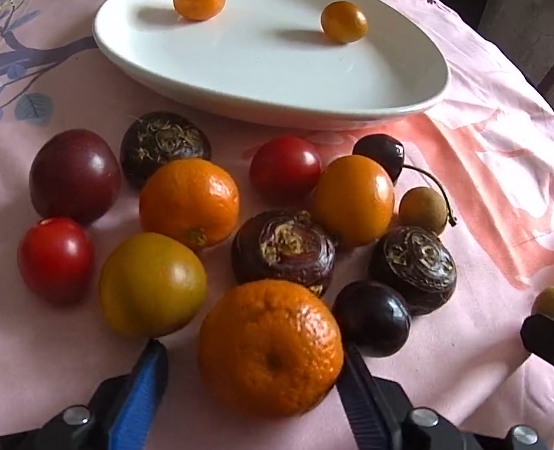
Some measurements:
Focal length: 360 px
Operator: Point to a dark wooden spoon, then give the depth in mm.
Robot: dark wooden spoon not visible
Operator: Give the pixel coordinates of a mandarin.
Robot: (270, 347)
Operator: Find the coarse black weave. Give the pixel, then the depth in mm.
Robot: coarse black weave not visible
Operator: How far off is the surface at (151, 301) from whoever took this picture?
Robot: 100 mm
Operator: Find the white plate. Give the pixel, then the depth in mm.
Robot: (367, 87), 233 mm
